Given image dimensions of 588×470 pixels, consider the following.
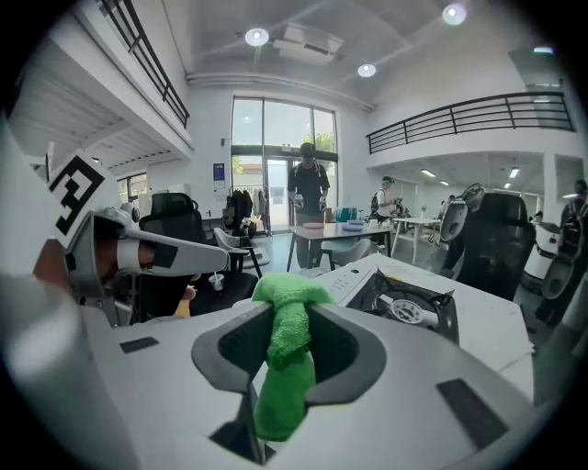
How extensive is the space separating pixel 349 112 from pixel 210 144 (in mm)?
4806

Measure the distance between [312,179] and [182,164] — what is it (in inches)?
140.08

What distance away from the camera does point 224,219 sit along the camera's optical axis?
131.57 inches

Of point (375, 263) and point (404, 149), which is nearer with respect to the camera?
point (375, 263)

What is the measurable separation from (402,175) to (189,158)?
24.030 ft

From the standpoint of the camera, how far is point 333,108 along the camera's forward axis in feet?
12.54

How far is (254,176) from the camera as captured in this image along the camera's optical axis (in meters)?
3.76

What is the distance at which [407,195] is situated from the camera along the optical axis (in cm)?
489.1

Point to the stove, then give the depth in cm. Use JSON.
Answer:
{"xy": [404, 303], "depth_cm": 21.6}

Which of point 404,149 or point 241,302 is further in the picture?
point 404,149

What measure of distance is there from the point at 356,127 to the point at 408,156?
223.8 centimetres

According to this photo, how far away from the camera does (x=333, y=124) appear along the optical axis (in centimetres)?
413.9

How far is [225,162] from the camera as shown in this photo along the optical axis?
3.26 m

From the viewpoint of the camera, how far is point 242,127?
3339mm

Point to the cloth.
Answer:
(287, 353)

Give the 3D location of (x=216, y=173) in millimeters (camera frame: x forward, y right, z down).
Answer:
(3229, -2026, -1599)

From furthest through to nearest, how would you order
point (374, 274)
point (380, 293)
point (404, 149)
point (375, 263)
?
point (404, 149)
point (375, 263)
point (374, 274)
point (380, 293)

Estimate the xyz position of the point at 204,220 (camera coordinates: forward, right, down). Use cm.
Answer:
(329.3, -233.6, -33.5)

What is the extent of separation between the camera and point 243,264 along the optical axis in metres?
1.30
